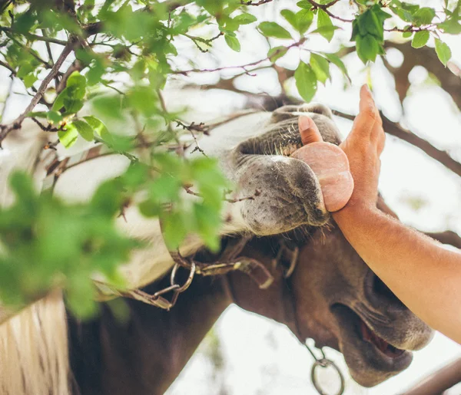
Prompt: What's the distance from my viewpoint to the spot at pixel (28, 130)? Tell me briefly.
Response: 1338 mm from the camera.

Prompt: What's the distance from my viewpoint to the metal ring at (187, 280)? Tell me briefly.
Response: The camera is 1126 mm from the metal ring at (187, 280).

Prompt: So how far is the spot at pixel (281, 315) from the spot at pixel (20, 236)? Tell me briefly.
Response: I get 832 mm.

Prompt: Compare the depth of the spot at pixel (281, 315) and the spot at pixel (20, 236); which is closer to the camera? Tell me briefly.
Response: It's the spot at pixel (20, 236).

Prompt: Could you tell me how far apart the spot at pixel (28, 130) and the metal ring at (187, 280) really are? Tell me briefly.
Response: Around 473 mm, point to point.

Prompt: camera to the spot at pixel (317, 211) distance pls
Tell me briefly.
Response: I'd estimate 962 mm.

